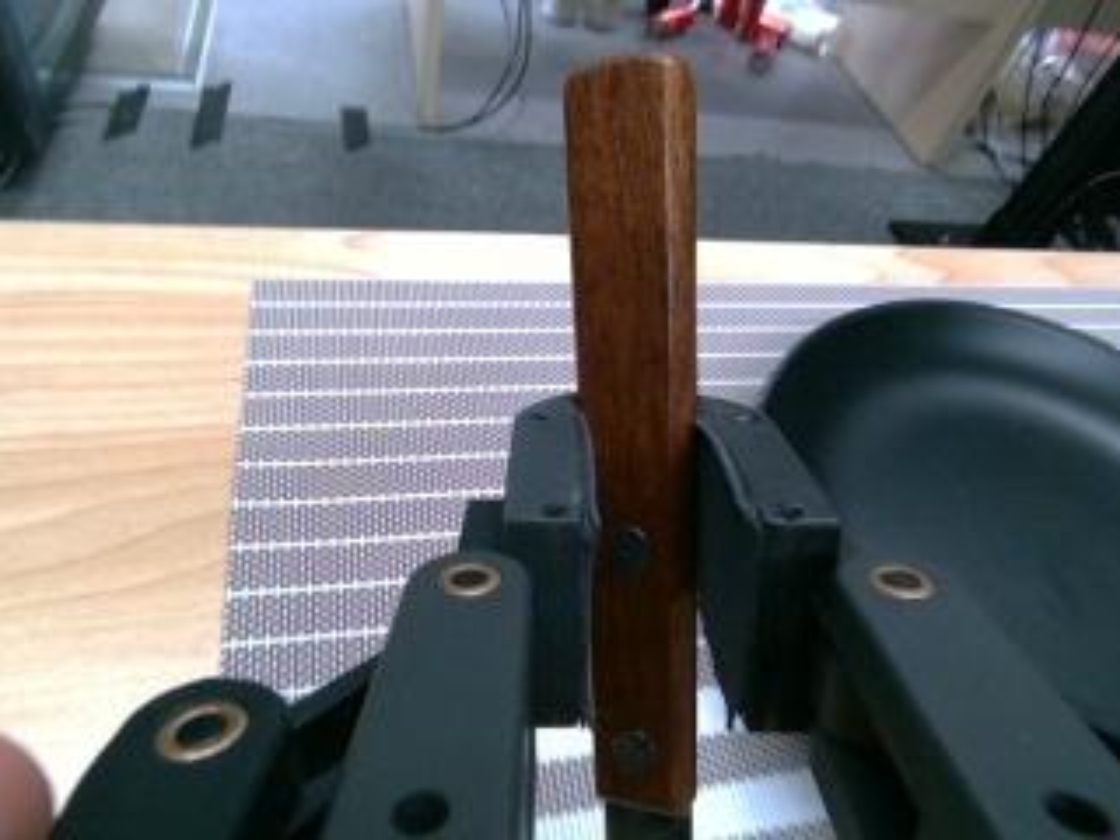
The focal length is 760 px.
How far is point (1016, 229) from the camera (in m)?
1.379
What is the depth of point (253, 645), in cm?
18.0
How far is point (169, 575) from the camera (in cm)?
18.6
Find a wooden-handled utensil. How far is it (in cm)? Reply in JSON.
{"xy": [638, 456], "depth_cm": 9.4}
